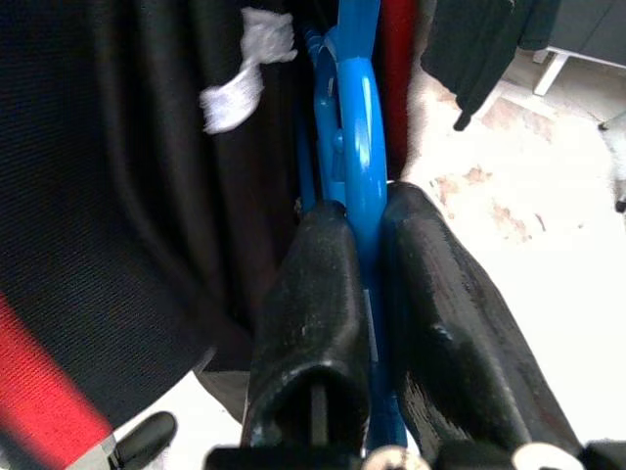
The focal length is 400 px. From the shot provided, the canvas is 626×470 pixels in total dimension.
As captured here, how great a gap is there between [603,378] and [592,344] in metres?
0.07

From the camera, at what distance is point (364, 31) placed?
0.08 m

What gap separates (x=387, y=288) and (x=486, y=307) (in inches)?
0.73

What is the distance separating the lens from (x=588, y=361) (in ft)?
2.92

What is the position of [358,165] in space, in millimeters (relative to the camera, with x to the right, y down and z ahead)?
(9, -12, 78)

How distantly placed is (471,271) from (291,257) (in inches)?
1.18

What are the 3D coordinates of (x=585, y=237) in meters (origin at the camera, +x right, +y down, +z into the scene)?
(0.714, 0.022, 1.030)

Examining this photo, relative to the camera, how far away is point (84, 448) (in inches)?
5.12

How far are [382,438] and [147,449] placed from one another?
826 mm

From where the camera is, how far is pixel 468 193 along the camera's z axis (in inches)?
42.31

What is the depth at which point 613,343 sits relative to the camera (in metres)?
0.91

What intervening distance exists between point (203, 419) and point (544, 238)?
0.92 m

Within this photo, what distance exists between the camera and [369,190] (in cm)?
7.7

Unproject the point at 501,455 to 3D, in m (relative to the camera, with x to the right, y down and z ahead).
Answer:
(0.026, 0.031, 0.054)

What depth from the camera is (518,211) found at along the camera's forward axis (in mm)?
1058

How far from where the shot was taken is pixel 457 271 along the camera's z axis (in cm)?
6.1

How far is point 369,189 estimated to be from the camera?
77mm
